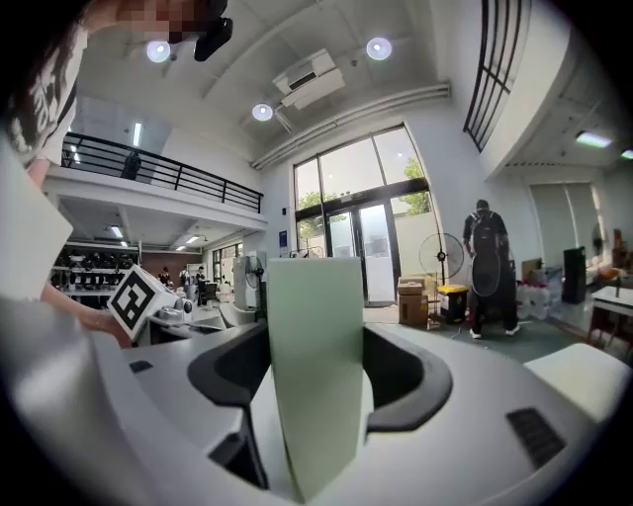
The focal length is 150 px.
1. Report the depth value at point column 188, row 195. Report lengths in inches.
Around 100.4 in.
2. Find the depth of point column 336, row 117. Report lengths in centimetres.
Around 300.1 cm.
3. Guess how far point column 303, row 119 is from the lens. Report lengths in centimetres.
375.0 cm.
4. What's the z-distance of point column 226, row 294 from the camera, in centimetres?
Estimated at 508.1 cm.
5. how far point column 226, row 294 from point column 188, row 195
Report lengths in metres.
About 3.914 m.
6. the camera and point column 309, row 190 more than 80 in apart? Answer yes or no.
yes
